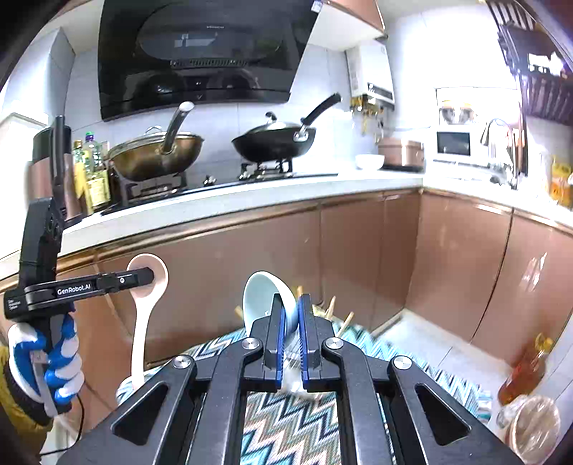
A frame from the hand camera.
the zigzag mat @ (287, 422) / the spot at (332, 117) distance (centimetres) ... 142.3
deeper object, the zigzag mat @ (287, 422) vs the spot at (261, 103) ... spot at (261, 103)
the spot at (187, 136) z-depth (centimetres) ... 52.5
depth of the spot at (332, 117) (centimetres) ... 118.1
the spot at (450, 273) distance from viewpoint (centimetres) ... 81.9
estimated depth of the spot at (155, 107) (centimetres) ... 67.2
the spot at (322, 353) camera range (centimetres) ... 7.7
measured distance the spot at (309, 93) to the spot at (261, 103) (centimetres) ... 32.2
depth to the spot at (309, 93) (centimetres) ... 106.1
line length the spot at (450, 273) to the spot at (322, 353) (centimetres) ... 103.7
